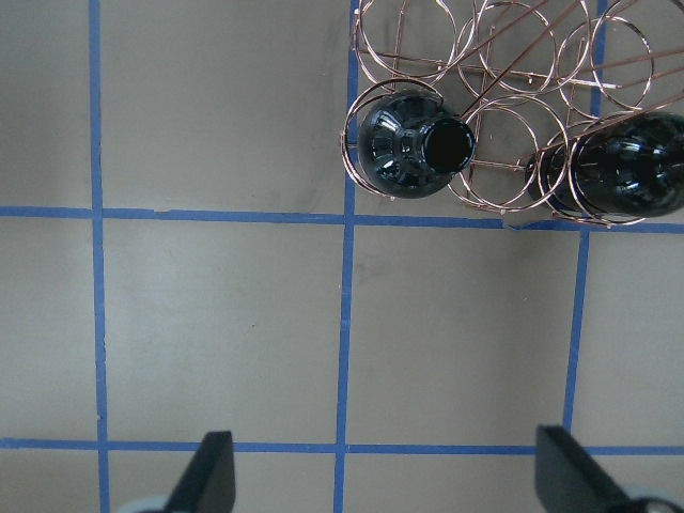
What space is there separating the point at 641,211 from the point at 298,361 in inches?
13.07

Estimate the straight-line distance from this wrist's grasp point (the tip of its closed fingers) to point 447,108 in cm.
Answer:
23.3

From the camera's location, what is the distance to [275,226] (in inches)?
19.30

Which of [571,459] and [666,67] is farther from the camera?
[666,67]

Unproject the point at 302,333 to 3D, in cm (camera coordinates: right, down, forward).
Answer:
(-4.2, 7.8, 50.4)

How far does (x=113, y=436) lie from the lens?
0.512m

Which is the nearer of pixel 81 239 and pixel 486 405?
pixel 81 239

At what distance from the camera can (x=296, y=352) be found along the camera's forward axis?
0.507 metres

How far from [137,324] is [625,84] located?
1.757 ft

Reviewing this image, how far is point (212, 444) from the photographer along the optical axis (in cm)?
13.4

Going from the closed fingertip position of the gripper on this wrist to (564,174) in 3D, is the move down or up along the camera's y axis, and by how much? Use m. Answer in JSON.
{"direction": "up", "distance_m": 0.121}

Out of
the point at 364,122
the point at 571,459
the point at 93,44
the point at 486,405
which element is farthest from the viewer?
the point at 486,405

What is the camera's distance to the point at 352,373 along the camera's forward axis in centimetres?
51.1

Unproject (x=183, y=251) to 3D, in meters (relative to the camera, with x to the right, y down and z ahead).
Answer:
(-0.159, -0.005, 0.490)

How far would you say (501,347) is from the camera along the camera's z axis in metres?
0.513

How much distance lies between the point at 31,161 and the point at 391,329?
0.387 m

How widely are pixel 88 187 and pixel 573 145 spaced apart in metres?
0.435

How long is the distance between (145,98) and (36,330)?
0.836ft

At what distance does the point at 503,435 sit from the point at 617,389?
129 millimetres

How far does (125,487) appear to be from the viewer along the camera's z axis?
51.9 centimetres

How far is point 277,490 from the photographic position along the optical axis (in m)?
0.524

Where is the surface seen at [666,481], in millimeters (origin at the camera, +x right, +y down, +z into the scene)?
(351, 245, 537)

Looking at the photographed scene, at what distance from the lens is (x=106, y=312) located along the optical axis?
496 millimetres

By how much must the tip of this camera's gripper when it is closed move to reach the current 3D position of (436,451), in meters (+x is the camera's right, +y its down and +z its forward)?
(0.086, 0.148, 0.364)

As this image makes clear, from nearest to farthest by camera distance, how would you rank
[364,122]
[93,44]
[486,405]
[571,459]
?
[571,459] → [364,122] → [93,44] → [486,405]

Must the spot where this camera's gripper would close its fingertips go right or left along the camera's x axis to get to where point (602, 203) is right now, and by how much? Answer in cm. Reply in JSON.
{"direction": "right", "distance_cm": 17.6}

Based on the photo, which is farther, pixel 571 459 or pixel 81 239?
pixel 81 239
